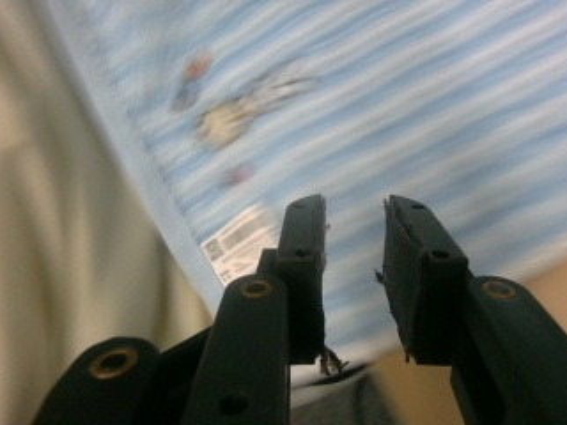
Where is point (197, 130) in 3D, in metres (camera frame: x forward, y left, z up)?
(0.199, 0.043, 0.042)

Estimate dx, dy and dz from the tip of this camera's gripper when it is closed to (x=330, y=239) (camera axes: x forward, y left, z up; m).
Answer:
(0.062, -0.003, -0.004)

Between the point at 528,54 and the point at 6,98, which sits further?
the point at 6,98

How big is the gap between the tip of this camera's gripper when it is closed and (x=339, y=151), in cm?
7.7

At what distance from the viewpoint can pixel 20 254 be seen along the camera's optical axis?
0.703 ft

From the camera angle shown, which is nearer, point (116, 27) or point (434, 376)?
point (434, 376)

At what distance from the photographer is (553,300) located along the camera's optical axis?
0.148m

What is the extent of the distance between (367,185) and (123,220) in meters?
0.133

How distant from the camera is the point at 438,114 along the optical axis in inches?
6.75

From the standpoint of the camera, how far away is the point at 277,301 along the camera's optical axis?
0.229ft

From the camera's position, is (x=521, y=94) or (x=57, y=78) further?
(x=57, y=78)

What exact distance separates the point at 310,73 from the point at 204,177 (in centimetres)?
7.4

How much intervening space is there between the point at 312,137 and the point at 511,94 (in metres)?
0.092

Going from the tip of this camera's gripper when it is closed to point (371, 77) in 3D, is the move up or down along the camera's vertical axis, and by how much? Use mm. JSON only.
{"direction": "up", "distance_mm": 74}

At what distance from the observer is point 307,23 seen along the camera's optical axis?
194 millimetres

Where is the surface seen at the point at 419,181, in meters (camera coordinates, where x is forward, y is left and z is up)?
(0.168, -0.061, 0.014)

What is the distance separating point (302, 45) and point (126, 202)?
12.7 centimetres

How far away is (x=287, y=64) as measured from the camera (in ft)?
0.631

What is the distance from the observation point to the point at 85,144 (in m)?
0.224

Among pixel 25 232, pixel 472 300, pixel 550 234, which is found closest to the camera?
pixel 472 300

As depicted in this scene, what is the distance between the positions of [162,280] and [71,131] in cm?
9.8

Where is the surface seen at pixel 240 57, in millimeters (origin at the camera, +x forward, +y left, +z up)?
(199, 22, 79)

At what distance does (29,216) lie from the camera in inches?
8.53

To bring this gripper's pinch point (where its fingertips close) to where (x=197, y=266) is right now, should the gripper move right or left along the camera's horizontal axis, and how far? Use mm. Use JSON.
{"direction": "left", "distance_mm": 59}

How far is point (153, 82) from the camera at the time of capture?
20.9 cm

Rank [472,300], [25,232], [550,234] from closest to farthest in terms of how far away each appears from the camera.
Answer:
[472,300], [550,234], [25,232]

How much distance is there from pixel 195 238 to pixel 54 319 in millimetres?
92
